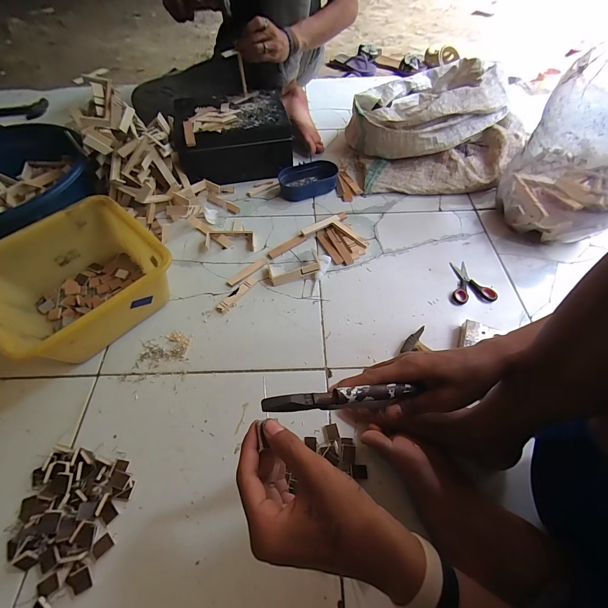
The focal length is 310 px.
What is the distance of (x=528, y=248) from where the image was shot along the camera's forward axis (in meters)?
0.684

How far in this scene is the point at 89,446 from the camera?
461 mm

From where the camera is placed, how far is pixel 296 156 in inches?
34.70

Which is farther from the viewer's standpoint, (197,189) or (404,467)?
(197,189)

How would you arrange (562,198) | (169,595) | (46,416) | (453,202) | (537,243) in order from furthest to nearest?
(453,202)
(537,243)
(562,198)
(46,416)
(169,595)

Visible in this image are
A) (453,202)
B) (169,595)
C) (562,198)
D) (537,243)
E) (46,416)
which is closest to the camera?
(169,595)

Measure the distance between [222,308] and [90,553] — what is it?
0.388m

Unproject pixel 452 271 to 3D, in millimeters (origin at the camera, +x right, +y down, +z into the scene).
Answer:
(317, -69, 651)

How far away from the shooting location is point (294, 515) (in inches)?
8.59

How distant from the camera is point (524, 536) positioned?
1.146 feet

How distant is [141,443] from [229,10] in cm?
84.4

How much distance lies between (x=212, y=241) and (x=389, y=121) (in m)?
0.517

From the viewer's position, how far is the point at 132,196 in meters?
0.709

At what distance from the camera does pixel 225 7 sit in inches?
25.61

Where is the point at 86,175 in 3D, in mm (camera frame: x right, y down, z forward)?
(-546, -322, 766)

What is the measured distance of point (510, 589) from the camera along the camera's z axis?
32.5cm

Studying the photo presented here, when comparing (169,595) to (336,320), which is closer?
(169,595)

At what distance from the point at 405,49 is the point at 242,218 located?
131.8 cm

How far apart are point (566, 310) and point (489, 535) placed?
288 mm

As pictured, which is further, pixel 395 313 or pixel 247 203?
pixel 247 203

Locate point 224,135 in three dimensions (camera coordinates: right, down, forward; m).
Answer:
(-0.183, -0.388, 0.704)

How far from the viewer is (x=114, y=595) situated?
0.368 meters

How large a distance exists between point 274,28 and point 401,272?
0.614 metres
